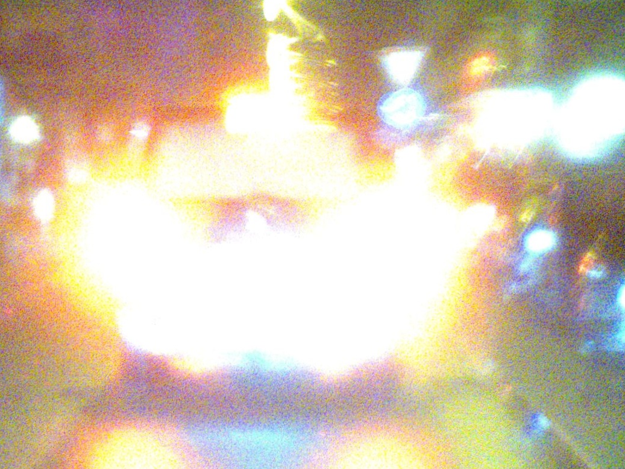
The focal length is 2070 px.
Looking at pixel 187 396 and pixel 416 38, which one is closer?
pixel 187 396

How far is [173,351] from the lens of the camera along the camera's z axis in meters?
12.9

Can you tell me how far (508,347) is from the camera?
57.4 feet

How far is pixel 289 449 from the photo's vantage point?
37.0 ft

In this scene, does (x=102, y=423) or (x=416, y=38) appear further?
(x=416, y=38)

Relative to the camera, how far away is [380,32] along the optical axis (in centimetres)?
3748

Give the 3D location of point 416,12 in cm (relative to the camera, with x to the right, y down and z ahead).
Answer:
(189, -400, 3740)

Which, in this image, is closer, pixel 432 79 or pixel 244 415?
pixel 244 415

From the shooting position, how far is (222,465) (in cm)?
1058

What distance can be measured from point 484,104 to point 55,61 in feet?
119

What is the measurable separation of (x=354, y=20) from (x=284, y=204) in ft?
81.0

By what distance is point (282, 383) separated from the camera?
42.7 feet

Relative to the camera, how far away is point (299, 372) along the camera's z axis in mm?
13029

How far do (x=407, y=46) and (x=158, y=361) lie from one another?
25.0 m

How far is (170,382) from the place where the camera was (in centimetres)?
1298

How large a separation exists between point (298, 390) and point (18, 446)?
2.27 meters

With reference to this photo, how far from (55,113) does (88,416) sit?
199ft

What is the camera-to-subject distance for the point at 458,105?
1476 inches

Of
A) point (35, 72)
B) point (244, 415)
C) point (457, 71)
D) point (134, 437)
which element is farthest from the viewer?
point (35, 72)

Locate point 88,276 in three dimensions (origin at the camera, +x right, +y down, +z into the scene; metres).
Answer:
(-1.41, 0.27, 13.02)

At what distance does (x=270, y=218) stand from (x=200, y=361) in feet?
3.26

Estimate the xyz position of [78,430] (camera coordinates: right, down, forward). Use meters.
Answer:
(-1.36, 1.13, 12.01)

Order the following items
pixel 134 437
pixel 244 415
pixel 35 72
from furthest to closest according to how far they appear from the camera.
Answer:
pixel 35 72
pixel 244 415
pixel 134 437
